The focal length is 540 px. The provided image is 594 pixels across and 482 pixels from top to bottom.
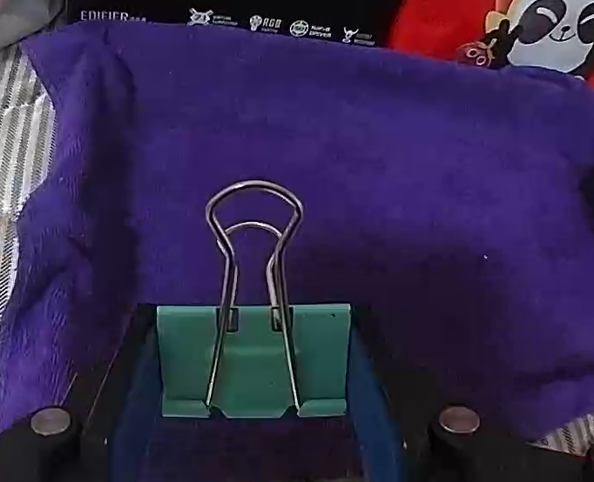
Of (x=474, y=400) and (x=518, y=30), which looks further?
(x=518, y=30)

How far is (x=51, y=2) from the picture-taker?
267mm

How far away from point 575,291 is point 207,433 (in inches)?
8.22

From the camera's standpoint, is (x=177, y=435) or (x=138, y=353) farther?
(x=177, y=435)

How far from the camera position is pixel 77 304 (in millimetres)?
157

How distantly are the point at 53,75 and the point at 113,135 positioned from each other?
0.04 metres

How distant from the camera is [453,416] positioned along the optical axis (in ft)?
0.27

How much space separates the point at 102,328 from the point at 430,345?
13.4 centimetres

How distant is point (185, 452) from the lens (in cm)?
16.9

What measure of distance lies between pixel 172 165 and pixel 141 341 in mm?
153

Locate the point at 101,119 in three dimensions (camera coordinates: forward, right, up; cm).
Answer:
(21.1, -8.3, 5.1)

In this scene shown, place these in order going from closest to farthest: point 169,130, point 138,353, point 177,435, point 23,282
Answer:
point 138,353 < point 23,282 < point 177,435 < point 169,130

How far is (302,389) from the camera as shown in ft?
0.38

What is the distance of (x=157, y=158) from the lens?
0.24 m

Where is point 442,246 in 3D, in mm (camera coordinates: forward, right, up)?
(258, 72, -4)

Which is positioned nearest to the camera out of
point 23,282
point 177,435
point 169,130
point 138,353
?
point 138,353

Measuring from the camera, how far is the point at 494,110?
1.057 ft

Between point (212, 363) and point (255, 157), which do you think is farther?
point (255, 157)

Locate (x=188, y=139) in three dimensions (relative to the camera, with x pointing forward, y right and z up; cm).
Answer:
(25.2, -5.3, 4.9)

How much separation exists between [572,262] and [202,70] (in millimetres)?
231

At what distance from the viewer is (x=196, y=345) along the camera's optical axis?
11.1 centimetres

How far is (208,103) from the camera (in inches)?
10.38

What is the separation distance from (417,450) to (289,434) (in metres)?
0.11
